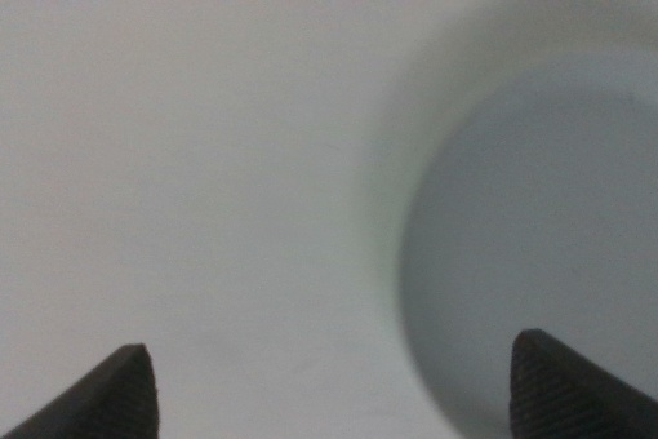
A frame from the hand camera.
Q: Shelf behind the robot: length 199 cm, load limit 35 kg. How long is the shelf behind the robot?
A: The shelf is listed as 199 cm long.
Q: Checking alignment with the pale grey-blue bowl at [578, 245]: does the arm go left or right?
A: Right!
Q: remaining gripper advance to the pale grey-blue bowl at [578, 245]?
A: It's 13.3 centimeters.
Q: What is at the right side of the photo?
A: A blurry grey-blue bowl or plate
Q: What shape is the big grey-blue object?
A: It looks round, though part of it is cut off.
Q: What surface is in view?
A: A plain, pale grey or off-white surface
